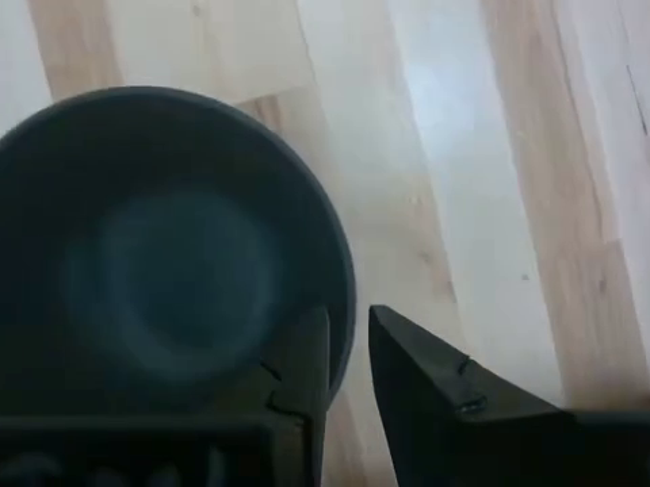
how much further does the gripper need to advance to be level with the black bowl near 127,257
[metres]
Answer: 0.093
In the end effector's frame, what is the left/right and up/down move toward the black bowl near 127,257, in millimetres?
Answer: left: 93, down: 21
